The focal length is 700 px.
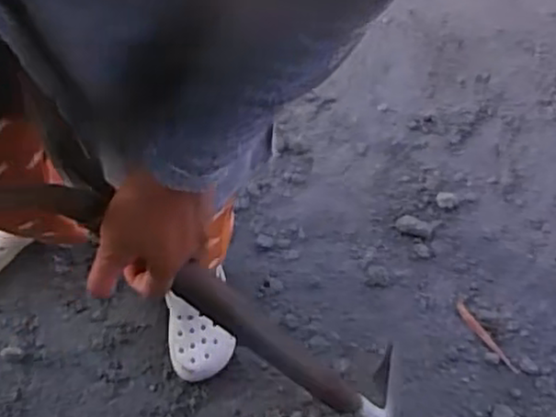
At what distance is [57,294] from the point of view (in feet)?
3.863

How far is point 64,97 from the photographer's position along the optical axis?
42.5 cm

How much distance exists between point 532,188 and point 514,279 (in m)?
0.177

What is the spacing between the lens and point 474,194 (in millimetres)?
1288

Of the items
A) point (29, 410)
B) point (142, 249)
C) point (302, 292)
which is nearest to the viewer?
point (142, 249)

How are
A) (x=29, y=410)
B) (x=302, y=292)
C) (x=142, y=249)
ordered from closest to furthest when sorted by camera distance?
1. (x=142, y=249)
2. (x=29, y=410)
3. (x=302, y=292)

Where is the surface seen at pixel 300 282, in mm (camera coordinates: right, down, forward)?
(39, 130, 1237)

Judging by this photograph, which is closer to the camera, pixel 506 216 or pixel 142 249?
pixel 142 249

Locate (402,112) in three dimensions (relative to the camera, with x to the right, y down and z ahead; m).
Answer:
(0.235, -0.182, 1.341)

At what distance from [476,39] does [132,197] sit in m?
1.105

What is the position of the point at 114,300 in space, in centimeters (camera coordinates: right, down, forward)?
(-28.1, 15.9, 119.4)

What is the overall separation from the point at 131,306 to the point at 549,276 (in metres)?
0.725

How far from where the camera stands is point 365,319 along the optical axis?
3.983ft

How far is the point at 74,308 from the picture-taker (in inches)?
46.34

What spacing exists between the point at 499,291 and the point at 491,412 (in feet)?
0.677

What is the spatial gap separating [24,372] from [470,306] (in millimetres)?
761

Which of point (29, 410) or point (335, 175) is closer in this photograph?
point (29, 410)

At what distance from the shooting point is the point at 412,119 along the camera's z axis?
4.390 ft

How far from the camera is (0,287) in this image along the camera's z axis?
1158 mm

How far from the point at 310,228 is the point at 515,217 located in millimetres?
367

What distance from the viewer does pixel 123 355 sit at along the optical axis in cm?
116.3

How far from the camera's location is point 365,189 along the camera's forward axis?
1.290 meters

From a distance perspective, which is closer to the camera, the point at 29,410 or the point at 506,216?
the point at 29,410
